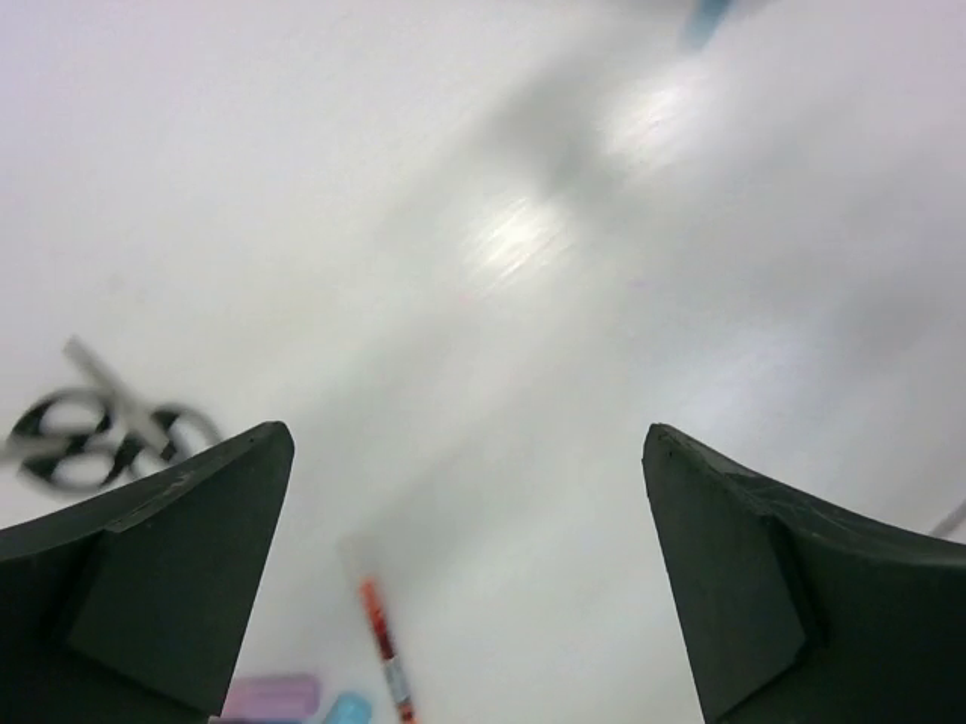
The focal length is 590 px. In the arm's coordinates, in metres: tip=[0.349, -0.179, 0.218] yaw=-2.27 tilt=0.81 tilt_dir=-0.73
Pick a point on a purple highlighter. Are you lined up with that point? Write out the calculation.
Purple highlighter: at (290, 697)
Where the gripper would land, going straight down: (467, 369)
Offset right in the picture ≈ -0.114 m
Offset up in the picture ≈ -0.207 m
Picture right, in the arm's axes = (cos(yaw), sin(yaw)) = (cos(-2.27), sin(-2.27)) = (-0.644, -0.765)
Picture up, in the arm's axes = (-sin(yaw), cos(yaw)) = (0.765, -0.644)
Move = offset right × picture right + offset up × picture up = -0.114 × (-0.644, -0.765) + (-0.207) × (0.765, -0.644) = (-0.085, 0.221) m
New position = tip + move = (0.349, -0.179) + (-0.085, 0.221) = (0.264, 0.042) m
Distance to move = √((-0.085)² + 0.221²) = 0.237 m
Lined up (within 0.02 m)? 0.237 ≥ 0.02, so no
